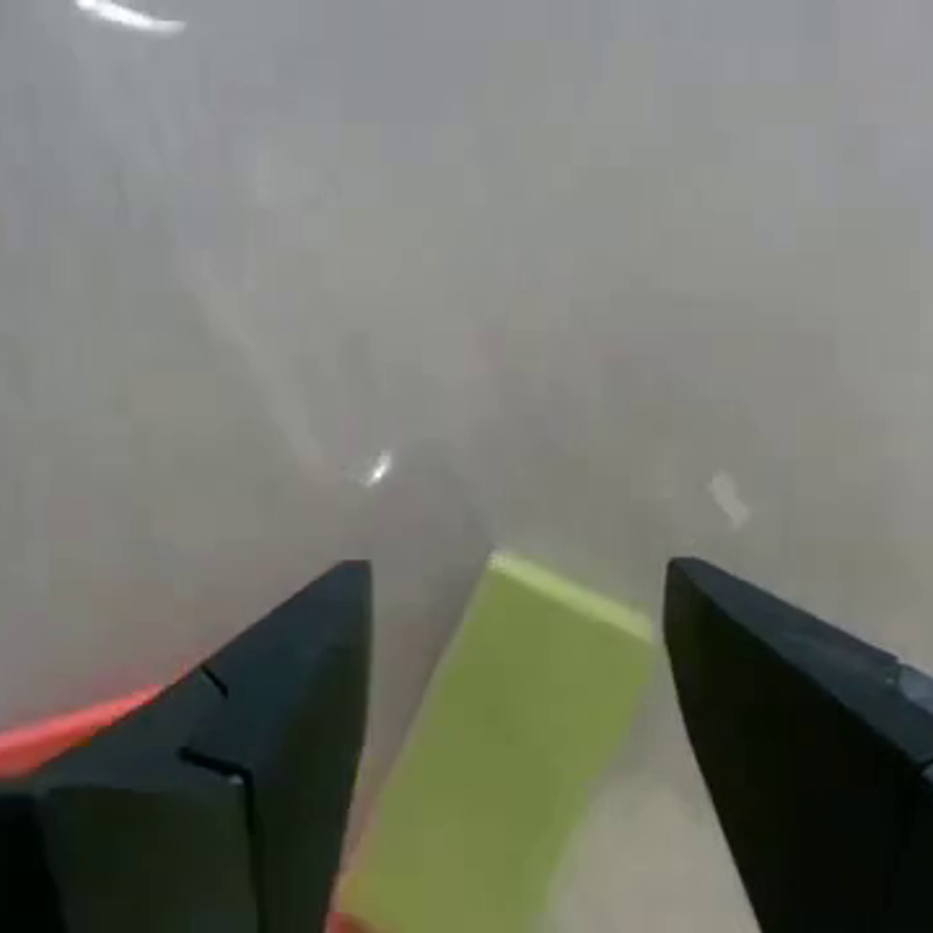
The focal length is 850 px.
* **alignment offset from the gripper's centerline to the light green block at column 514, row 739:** left: 0.1 cm, down: 3.6 cm
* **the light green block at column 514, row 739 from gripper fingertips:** 4.0 cm
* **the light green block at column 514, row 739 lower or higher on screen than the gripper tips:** lower
